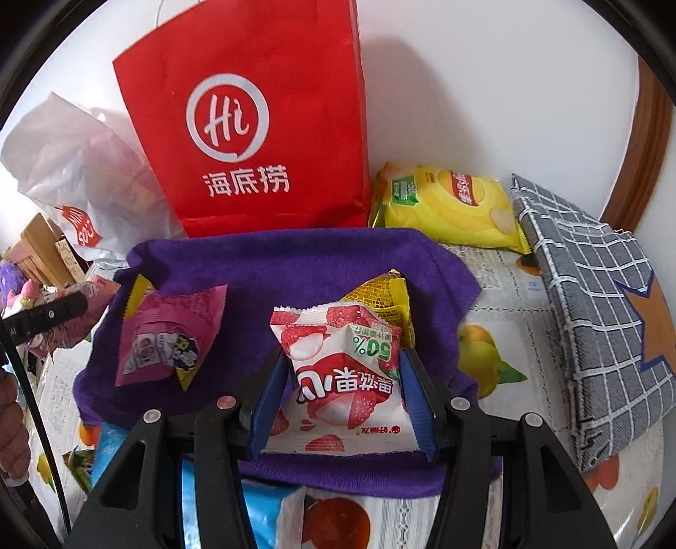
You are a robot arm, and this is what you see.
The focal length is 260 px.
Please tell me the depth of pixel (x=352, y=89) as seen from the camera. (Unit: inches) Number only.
5.5
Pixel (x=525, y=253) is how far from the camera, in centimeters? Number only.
24.1
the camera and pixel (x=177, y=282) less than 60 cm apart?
Yep
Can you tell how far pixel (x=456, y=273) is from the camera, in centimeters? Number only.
20.7
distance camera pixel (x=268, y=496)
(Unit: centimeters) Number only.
9.5
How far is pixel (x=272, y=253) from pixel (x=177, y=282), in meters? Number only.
0.123
